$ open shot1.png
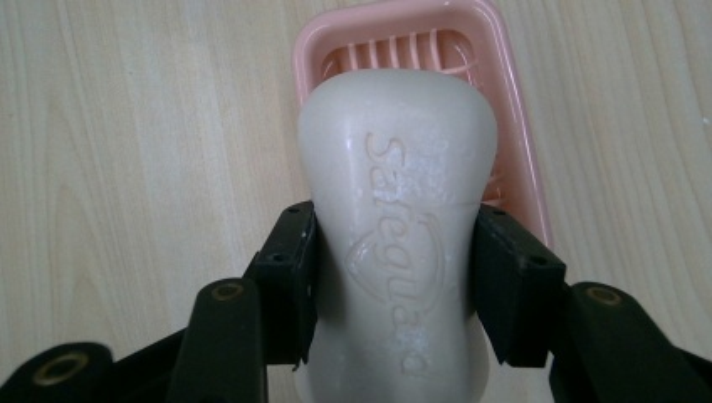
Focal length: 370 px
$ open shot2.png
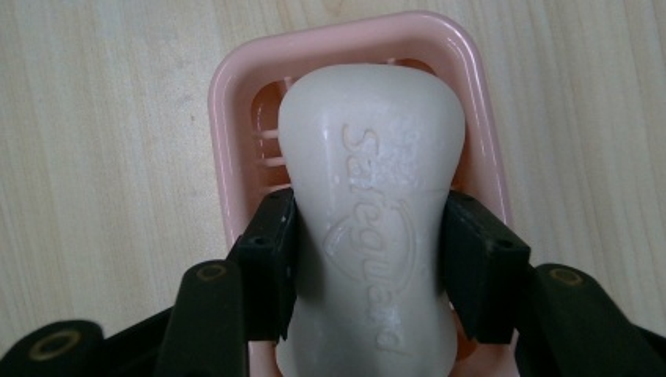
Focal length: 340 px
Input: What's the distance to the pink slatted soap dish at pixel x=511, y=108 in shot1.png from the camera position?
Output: 0.141 m
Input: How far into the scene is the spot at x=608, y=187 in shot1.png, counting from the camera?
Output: 0.169 m
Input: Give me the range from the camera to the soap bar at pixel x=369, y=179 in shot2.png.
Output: 0.075 m
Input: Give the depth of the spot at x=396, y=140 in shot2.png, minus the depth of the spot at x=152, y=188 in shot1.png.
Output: -0.097 m
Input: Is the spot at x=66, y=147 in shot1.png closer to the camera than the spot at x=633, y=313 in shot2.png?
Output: No
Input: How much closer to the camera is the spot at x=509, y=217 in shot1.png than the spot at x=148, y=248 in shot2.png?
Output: 0.054 m
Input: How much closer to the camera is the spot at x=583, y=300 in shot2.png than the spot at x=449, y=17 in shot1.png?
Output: 0.085 m
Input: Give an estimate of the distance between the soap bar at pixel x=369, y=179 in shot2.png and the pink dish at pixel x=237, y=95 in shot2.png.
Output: 0.055 m
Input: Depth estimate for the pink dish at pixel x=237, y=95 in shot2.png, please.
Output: 0.105 m
